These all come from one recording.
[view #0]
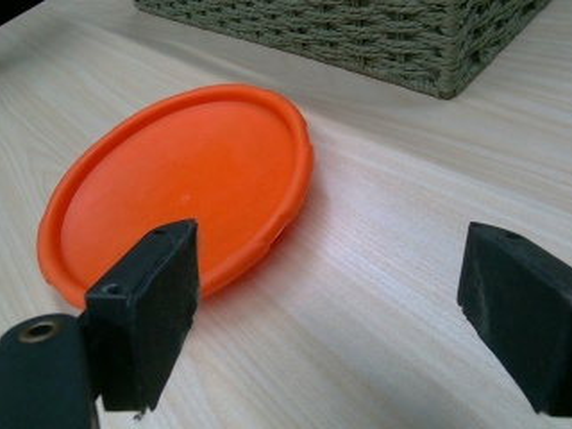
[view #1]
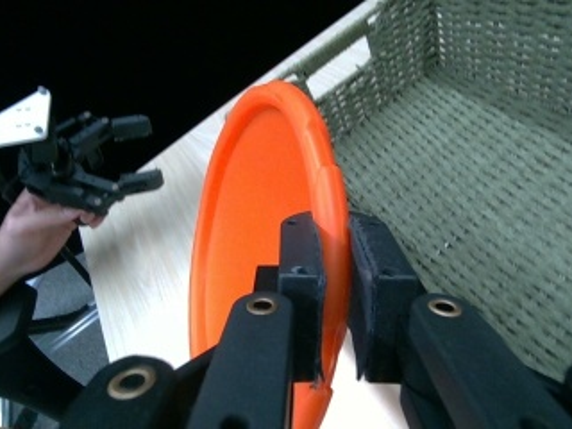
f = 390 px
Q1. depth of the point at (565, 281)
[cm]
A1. 28.1 centimetres

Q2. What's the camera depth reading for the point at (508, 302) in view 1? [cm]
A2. 28.7 centimetres

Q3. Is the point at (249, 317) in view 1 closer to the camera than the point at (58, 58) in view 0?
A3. yes

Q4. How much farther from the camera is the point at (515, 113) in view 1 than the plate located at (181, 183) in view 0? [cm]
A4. 16.1 centimetres

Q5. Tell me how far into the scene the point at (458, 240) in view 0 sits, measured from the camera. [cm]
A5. 15.8 centimetres

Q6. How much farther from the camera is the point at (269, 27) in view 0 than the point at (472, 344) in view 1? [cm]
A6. 22.1 centimetres

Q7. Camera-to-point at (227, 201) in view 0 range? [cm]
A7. 20.1 centimetres

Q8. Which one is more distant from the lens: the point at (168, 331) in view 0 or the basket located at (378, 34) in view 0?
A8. the basket located at (378, 34) in view 0

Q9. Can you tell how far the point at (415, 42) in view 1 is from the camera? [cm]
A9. 42.7 centimetres

